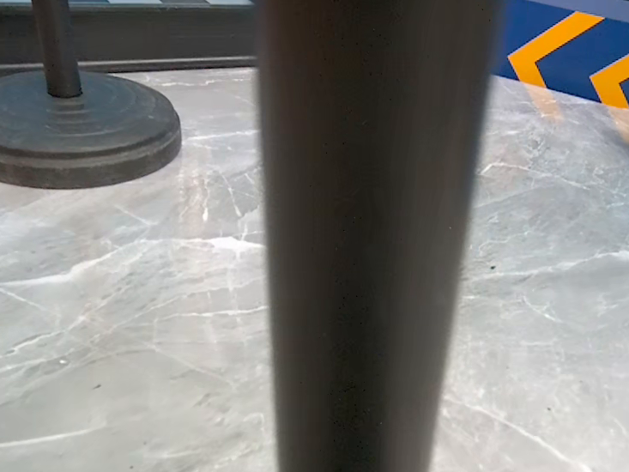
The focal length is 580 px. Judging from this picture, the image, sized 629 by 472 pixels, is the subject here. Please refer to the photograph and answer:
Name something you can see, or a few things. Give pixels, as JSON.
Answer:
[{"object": "pole", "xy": [359, 233]}]

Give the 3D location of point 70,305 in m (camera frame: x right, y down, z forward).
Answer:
(-0.089, 0.025, 0.215)

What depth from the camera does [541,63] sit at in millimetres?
605

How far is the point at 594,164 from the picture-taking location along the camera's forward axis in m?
0.389

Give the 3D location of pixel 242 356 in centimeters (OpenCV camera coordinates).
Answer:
(-2.5, 4.0, 20.0)

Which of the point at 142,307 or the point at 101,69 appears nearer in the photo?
the point at 142,307

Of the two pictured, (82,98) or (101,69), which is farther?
(101,69)

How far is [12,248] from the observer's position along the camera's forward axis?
24.0cm

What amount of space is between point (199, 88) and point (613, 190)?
0.920 ft

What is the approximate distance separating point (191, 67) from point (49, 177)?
0.198m

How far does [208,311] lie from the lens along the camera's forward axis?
0.219 meters

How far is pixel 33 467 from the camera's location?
15.5cm

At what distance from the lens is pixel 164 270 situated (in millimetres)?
239

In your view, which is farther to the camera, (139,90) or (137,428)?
(139,90)

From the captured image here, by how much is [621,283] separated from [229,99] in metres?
0.271

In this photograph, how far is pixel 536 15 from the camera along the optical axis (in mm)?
594

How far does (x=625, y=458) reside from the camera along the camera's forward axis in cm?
17.6

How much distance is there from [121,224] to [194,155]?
8.0cm
